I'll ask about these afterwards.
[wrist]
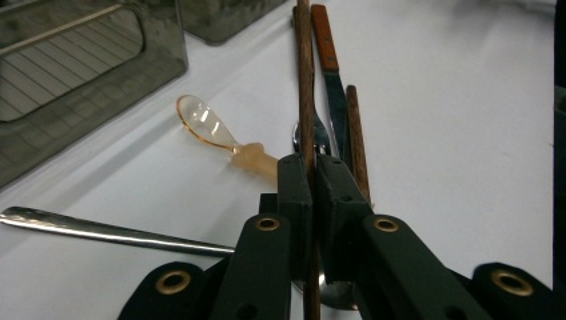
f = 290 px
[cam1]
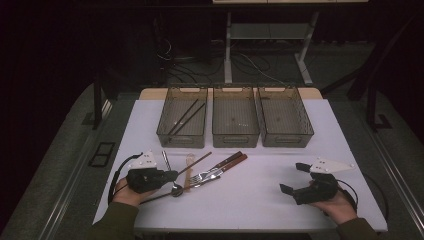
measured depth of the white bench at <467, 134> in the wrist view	21.7 cm
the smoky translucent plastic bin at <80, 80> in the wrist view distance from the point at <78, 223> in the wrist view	7.3 cm
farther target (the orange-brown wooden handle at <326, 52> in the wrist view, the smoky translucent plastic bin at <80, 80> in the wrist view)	the orange-brown wooden handle
